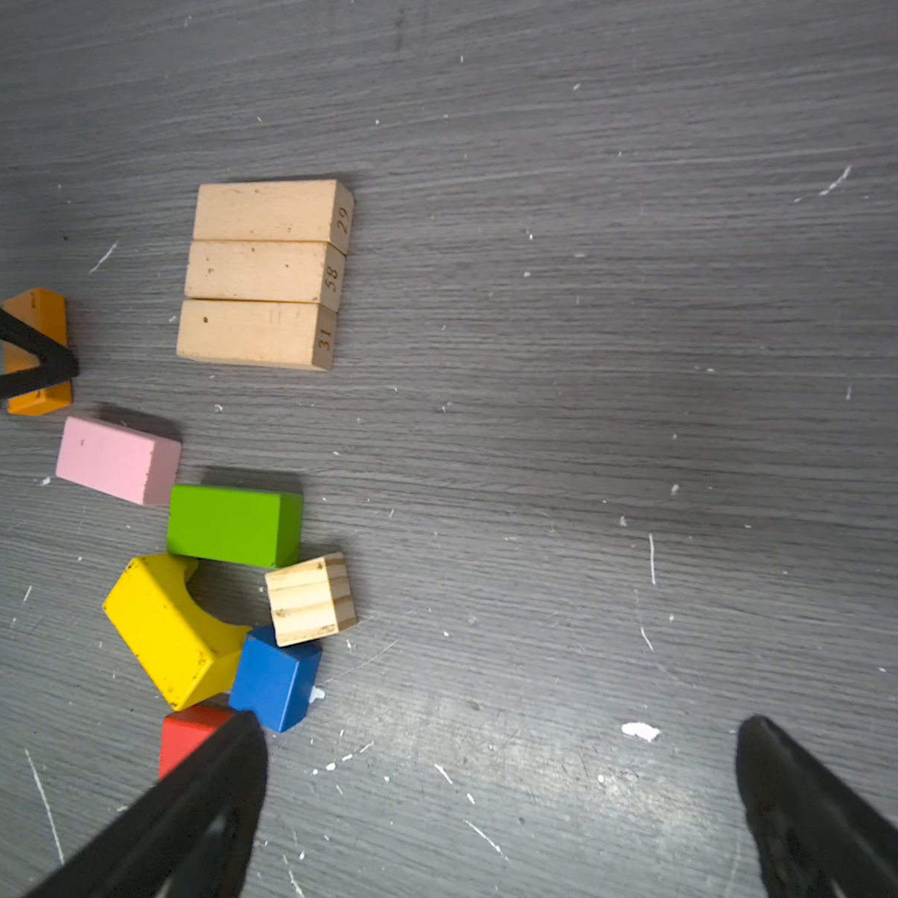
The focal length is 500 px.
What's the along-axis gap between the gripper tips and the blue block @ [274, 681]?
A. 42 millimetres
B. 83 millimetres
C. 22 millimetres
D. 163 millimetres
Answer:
B. 83 millimetres
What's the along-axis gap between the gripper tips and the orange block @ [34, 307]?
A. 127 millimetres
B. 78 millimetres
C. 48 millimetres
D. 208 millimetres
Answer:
D. 208 millimetres
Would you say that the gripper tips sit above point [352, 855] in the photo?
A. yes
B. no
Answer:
A. yes
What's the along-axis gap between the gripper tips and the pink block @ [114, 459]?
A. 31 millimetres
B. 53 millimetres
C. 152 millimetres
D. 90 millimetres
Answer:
C. 152 millimetres
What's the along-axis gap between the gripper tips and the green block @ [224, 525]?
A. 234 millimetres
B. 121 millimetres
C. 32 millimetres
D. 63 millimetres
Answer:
B. 121 millimetres
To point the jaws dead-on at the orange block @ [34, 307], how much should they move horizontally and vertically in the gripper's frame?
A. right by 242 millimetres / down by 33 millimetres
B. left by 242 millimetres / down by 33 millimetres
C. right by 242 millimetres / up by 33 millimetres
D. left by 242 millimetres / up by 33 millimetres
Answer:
D. left by 242 millimetres / up by 33 millimetres
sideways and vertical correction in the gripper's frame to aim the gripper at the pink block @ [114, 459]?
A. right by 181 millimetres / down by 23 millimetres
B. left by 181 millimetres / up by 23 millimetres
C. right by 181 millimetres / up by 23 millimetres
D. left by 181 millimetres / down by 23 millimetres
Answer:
D. left by 181 millimetres / down by 23 millimetres
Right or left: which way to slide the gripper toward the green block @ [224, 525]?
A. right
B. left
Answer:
B. left
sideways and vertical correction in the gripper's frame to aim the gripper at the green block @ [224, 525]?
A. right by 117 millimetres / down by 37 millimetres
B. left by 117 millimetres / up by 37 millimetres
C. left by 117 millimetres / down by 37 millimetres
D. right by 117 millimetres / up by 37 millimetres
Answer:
C. left by 117 millimetres / down by 37 millimetres
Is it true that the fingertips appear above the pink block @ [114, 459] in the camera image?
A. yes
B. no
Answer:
B. no
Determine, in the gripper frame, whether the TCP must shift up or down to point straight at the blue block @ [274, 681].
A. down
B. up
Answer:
A. down
